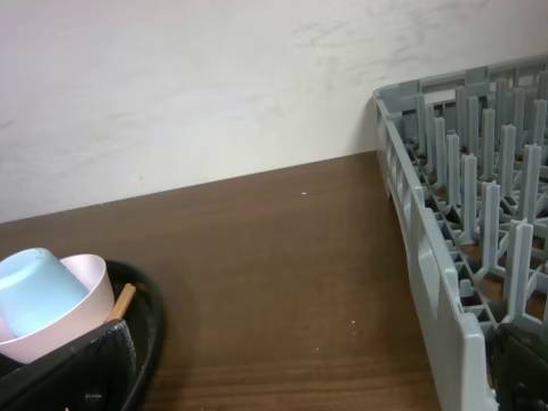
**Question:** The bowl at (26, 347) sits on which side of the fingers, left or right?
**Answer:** Confirmed: left.

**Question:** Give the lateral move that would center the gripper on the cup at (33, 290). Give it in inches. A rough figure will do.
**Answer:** 10 inches left, approximately.

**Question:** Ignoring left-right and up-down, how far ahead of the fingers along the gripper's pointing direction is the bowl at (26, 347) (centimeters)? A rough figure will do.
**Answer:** The bowl at (26, 347) is 16 centimeters ahead.

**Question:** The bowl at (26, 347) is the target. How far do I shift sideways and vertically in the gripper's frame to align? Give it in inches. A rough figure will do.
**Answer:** The gripper should go 10 inches left and 7 inches down.

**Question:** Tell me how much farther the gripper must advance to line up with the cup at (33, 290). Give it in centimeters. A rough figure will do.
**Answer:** Around 19 centimeters to go.

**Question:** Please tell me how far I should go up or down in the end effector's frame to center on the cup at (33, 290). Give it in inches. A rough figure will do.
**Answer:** The up/down move of the end effector in its own frame that lines it up with the cup at (33, 290) is 5 inches down.

